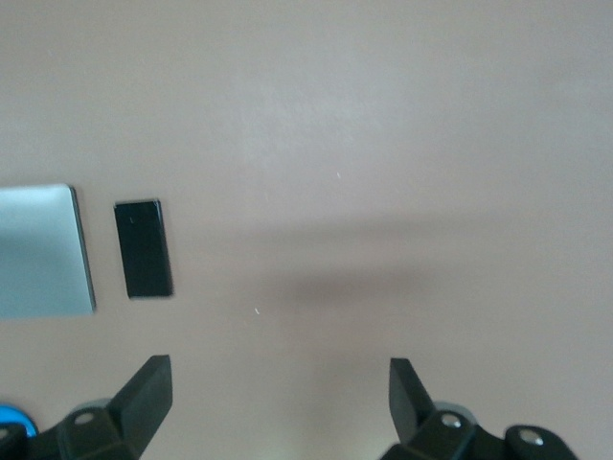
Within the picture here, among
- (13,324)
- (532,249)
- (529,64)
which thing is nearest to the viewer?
(529,64)

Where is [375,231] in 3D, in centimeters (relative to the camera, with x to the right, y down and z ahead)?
(10.1, 0.0, 56.2)

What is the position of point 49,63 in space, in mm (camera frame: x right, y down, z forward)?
(-382, -247, 541)

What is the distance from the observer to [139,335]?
0.613 metres

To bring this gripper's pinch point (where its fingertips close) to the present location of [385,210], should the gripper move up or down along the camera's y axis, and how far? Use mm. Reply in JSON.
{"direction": "up", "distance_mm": 91}

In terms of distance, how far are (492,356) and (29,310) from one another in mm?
760

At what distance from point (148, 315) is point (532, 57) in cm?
69.3

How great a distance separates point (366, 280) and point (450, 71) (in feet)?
1.067

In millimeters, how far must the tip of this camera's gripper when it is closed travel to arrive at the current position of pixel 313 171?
415

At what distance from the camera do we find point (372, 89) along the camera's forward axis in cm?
52.5

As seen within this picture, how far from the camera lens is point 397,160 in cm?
54.1

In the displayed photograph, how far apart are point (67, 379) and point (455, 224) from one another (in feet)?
2.276

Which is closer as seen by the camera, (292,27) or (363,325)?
(292,27)

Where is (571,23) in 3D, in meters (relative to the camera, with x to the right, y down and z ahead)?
(0.355, -0.281, 0.497)

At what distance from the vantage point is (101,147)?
0.559m

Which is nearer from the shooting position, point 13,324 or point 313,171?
point 313,171

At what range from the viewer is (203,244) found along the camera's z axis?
0.580 meters

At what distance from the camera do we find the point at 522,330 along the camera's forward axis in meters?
0.579

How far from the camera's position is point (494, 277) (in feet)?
1.857

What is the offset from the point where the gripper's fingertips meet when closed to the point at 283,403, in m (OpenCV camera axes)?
(-0.031, 0.231, 0.458)

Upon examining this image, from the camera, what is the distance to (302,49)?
52.0cm

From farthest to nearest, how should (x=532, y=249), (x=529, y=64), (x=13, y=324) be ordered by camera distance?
(x=13, y=324) → (x=532, y=249) → (x=529, y=64)

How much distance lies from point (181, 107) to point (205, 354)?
392mm

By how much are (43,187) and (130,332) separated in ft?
0.876

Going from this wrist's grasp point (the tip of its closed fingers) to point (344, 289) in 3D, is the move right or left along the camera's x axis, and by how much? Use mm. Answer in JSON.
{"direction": "right", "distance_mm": 66}

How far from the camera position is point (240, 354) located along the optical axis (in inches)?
24.01

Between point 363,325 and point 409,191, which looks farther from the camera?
point 363,325
